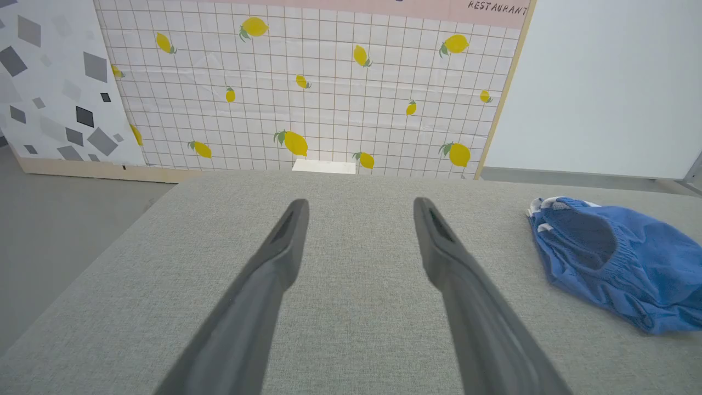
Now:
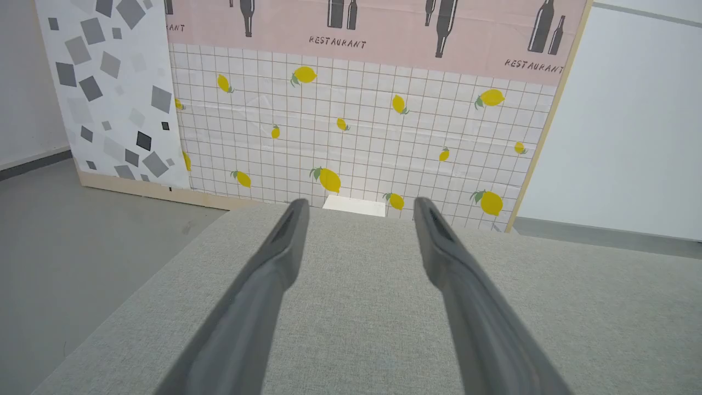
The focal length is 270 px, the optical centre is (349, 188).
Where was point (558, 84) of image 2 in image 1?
[521, 26]
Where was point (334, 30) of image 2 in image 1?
out of view
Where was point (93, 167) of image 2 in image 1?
[33, 151]
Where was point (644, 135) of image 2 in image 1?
[604, 77]
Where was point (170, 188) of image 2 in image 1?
[123, 167]
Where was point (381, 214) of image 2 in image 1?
[352, 174]
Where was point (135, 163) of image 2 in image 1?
[79, 143]
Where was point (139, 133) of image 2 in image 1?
[77, 108]
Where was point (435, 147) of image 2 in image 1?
[402, 100]
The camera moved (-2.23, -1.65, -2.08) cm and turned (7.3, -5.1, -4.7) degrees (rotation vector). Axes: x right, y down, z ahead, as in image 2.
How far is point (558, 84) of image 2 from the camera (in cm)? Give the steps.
Match in image 1: (521, 26)
Lens distortion: small
With the camera's turn undone = (521, 26) rotated by (-7.3, 5.1, 4.7) degrees = (556, 76)
Parallax in y = 76 - 84 = -8 px, too small to triangulate
Estimated depth ~ 78.9 cm
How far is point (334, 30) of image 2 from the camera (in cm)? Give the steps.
Match in image 1: out of view, so can't triangulate
Estimated depth ~ 80.2 cm
